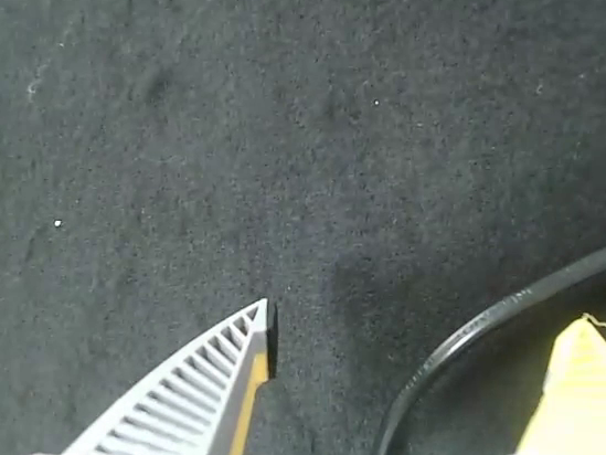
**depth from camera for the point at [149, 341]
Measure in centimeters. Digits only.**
19.3

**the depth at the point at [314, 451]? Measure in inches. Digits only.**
6.2

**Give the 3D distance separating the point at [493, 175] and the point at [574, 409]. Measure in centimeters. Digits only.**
7.4

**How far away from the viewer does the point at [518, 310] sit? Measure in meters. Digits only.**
0.141

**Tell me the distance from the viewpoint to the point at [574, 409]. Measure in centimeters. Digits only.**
9.3

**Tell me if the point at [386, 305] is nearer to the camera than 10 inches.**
Yes

